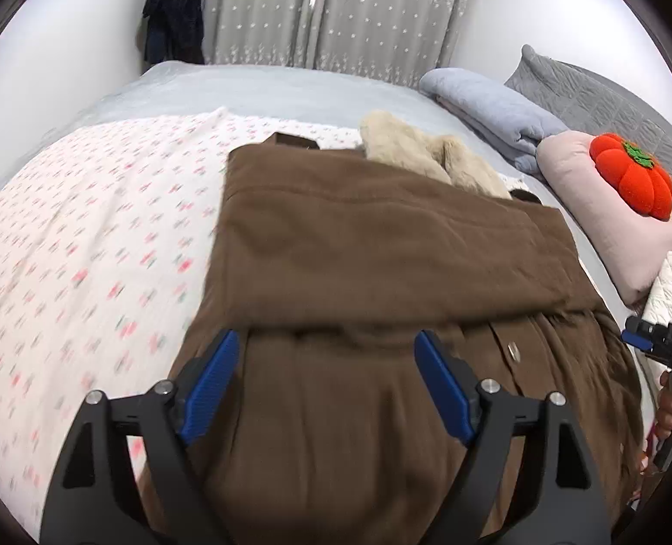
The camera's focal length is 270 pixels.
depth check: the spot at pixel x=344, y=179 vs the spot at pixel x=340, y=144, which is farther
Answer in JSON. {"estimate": "spot at pixel x=340, y=144"}
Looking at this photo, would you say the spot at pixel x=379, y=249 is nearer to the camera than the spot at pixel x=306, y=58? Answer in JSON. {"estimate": true}
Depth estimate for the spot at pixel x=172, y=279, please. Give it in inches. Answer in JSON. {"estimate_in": 7.4}
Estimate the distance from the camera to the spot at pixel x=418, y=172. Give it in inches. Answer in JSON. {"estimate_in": 11.6}
